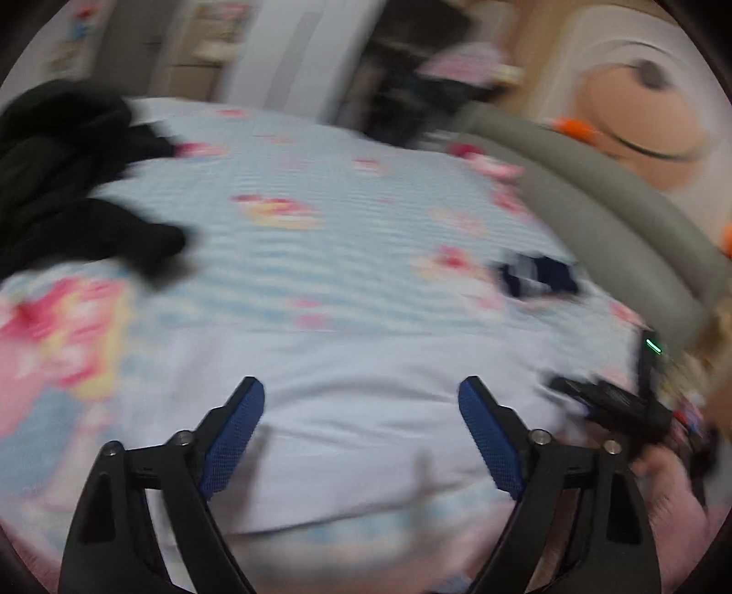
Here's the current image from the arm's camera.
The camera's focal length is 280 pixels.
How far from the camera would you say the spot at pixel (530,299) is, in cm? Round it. The spot at pixel (530,299) sits about 44cm away.
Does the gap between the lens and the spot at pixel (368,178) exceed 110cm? nope
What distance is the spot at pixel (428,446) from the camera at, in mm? Its depth is about 179mm.
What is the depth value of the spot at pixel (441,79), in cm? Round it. 153cm.
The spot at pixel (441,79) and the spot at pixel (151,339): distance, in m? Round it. It's about 2.31m.
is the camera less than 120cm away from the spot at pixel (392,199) yep
